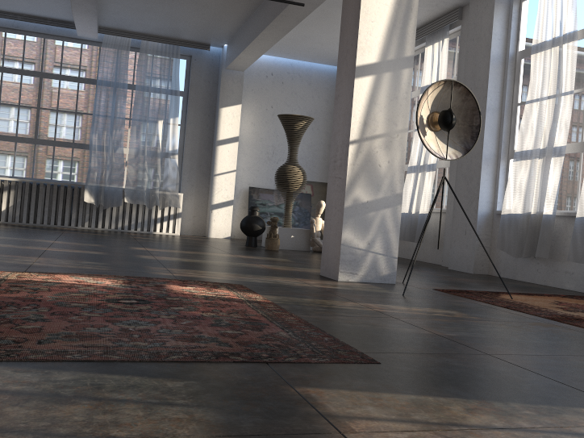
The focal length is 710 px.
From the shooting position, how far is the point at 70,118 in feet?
47.7

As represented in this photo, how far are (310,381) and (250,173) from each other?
1316 cm

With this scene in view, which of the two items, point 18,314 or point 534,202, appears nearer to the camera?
point 18,314

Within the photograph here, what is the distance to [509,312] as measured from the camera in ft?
16.5

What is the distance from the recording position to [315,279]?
6.64 metres

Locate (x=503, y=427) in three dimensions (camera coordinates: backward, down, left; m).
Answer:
(-2.04, 0.61, -0.62)

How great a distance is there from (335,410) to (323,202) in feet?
33.0

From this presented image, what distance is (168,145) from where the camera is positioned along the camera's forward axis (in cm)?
1469

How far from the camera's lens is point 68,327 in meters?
3.17

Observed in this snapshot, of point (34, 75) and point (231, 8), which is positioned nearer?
point (231, 8)

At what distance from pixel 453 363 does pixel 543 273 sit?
5.72 metres

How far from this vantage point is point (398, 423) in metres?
2.01

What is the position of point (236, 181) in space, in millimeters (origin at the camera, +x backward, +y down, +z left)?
(-15427, -793, 1170)

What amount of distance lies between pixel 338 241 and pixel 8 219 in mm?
9249

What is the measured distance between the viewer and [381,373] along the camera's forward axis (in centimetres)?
267

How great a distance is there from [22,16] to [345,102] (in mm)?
9477

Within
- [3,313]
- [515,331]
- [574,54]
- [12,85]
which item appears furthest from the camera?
[12,85]

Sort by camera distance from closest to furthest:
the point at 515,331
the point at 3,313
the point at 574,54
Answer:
the point at 3,313 < the point at 515,331 < the point at 574,54

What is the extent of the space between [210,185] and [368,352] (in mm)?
12324

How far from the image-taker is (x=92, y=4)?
10943 millimetres

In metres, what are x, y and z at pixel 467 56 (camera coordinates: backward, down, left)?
(-9.97, -2.31, -2.49)

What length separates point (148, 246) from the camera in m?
9.99

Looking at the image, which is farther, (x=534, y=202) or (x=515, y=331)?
(x=534, y=202)
